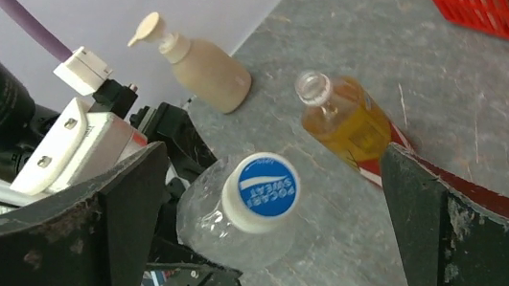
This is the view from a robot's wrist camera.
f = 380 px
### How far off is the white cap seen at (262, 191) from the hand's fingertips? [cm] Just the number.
1.8

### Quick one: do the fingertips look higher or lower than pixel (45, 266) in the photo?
higher

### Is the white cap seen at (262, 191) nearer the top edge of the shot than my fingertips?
no

